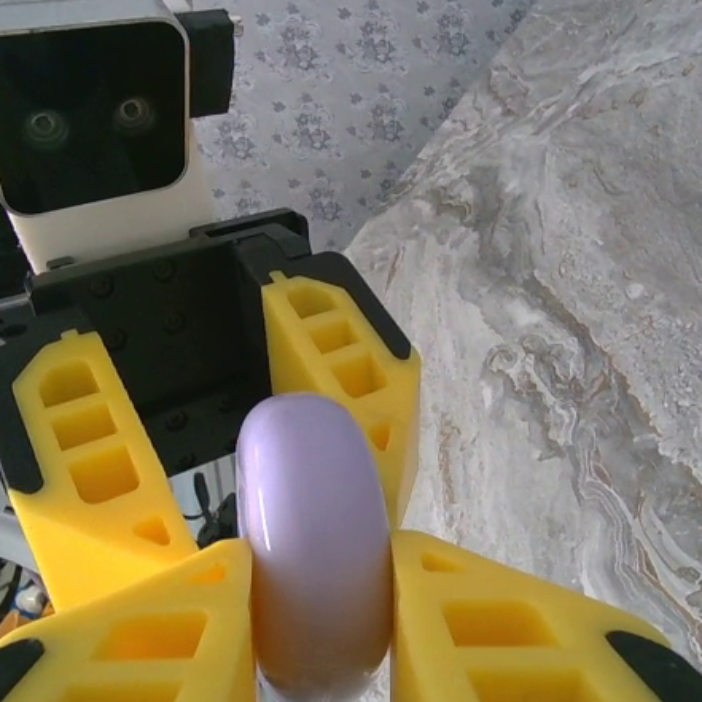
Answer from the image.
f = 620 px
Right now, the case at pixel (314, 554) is 0.6 inches from the gripper tips.
